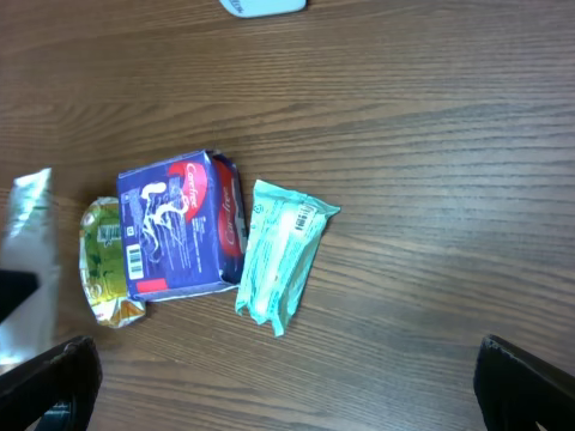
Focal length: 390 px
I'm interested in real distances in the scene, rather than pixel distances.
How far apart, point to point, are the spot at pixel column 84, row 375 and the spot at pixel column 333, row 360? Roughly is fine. Around 294 mm, point to point.
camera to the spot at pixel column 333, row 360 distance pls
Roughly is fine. Approximately 353 mm.
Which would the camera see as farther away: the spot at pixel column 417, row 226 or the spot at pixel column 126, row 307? The spot at pixel column 126, row 307 is deeper.
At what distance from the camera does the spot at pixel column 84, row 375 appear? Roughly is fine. Its depth is about 89 mm.
